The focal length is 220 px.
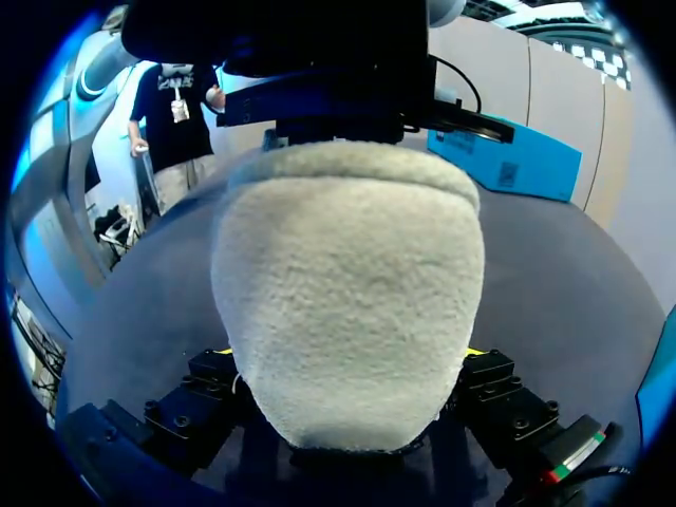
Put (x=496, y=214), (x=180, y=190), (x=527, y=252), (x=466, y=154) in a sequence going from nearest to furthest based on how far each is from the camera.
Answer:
(x=527, y=252)
(x=496, y=214)
(x=466, y=154)
(x=180, y=190)

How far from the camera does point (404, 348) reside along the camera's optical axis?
0.048 metres

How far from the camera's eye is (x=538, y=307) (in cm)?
14.2

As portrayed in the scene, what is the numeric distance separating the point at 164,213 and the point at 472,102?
2011mm

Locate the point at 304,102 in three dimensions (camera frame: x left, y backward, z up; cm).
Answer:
(1.8, -6.9, 6.0)

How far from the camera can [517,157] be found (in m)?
0.296

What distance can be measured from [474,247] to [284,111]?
0.273ft

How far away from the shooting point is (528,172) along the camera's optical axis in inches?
12.26

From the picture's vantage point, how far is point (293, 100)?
0.068 m

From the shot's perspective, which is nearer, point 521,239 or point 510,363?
point 510,363

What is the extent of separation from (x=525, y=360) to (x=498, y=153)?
347mm

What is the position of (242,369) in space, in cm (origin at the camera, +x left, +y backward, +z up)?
(3.3, -5.5, -3.3)

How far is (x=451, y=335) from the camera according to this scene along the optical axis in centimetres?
5.0

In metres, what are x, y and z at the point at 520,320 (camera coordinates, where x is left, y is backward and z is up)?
(-0.133, -0.136, -0.049)

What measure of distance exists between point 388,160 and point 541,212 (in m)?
0.419

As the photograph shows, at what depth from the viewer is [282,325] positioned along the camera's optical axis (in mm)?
47

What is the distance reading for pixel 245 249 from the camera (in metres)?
0.045

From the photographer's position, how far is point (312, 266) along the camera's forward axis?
0.044 m

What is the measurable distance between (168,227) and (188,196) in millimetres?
147

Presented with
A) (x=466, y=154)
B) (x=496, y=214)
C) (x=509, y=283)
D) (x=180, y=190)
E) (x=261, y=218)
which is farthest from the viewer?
(x=180, y=190)

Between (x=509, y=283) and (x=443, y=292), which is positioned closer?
(x=443, y=292)

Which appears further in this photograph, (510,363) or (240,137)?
(240,137)

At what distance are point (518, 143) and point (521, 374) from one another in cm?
38.4
